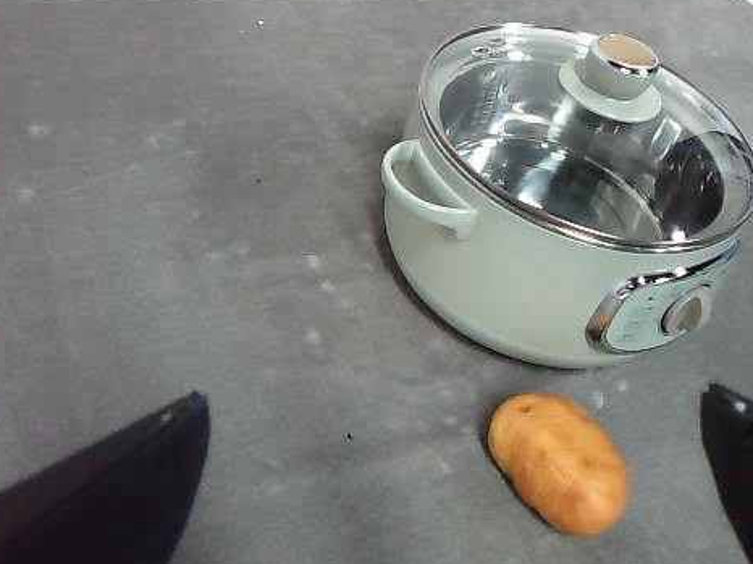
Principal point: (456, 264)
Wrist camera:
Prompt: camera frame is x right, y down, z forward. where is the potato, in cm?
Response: (6.1, 11.3, 41.2)

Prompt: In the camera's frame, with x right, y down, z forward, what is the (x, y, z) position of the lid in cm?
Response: (5.6, -12.9, 56.8)

